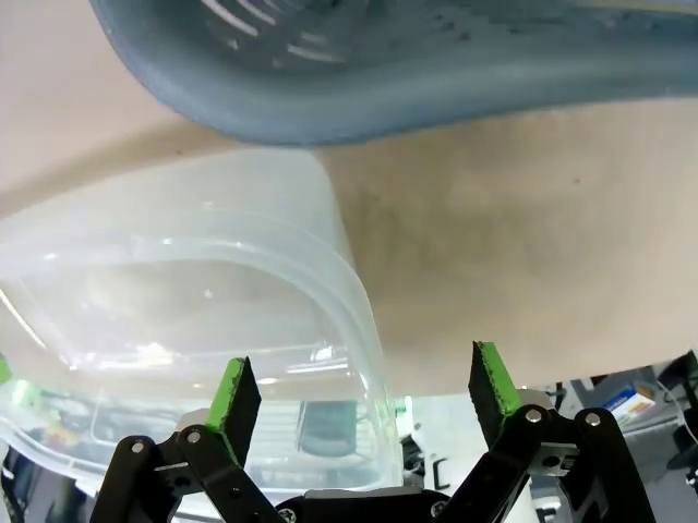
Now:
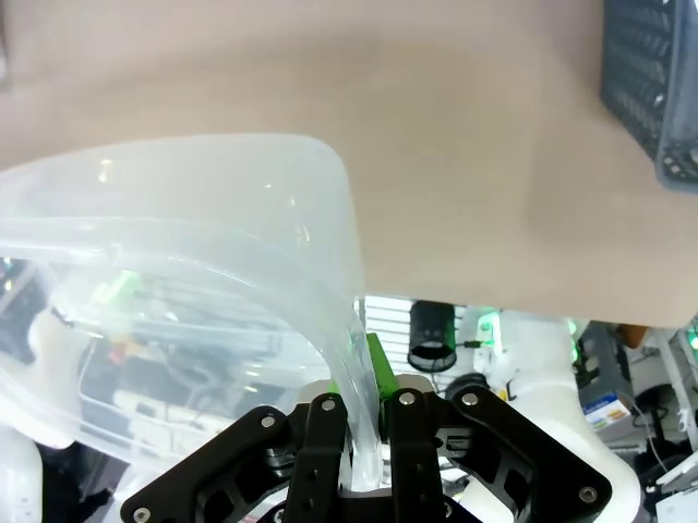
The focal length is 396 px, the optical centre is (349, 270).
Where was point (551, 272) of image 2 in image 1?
[401, 346]
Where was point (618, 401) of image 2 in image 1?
[638, 394]
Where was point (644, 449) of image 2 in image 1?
[683, 421]
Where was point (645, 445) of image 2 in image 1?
[683, 416]
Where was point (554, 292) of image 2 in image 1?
[425, 370]
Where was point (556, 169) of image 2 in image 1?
[305, 176]
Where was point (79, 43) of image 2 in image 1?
out of view
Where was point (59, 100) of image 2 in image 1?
out of view
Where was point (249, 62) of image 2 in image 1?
out of view
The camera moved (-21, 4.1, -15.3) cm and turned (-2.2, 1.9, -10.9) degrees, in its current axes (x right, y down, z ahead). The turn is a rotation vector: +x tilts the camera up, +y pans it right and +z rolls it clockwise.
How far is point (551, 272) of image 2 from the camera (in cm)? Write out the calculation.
In image 1: (401, 346)
Lens distortion: too large to triangulate
Depth by eye ~ 40.5 cm
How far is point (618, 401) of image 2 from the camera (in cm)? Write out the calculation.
In image 1: (638, 394)
Lens distortion: too large to triangulate
Depth by eye ~ 125.8 cm
